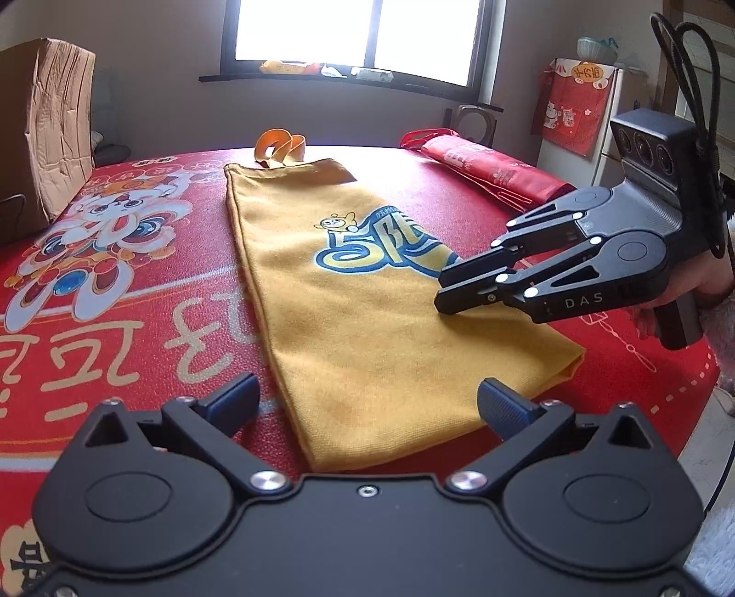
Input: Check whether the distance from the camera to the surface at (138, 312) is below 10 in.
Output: yep
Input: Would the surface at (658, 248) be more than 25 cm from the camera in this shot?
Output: nope
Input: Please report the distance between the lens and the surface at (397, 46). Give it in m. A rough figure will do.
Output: 1.43 m
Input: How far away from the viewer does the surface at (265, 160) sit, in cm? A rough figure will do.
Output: 55 cm
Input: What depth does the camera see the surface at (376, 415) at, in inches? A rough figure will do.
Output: 6 in
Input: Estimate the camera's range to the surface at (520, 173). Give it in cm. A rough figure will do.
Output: 45 cm
